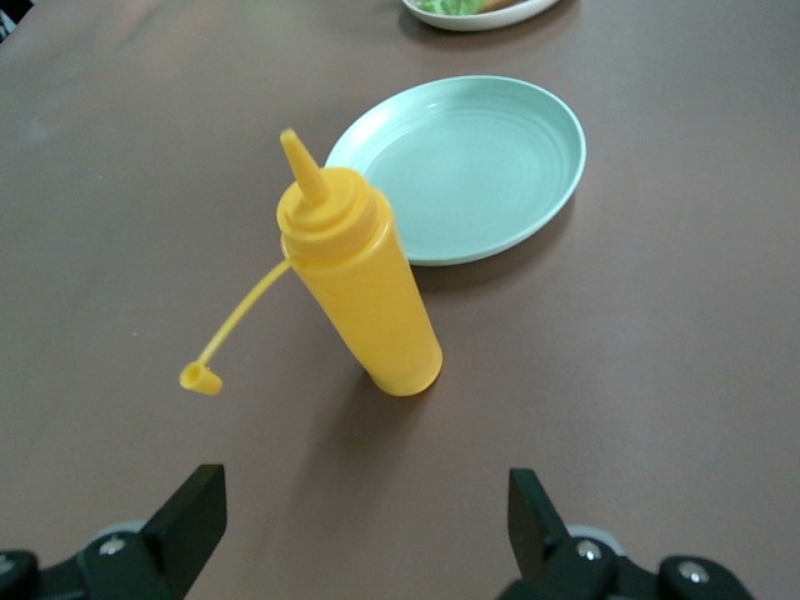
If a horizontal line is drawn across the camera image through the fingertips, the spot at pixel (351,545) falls below it.
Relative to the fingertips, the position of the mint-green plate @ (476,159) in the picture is higher.
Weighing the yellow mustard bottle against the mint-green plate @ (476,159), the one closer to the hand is the yellow mustard bottle.
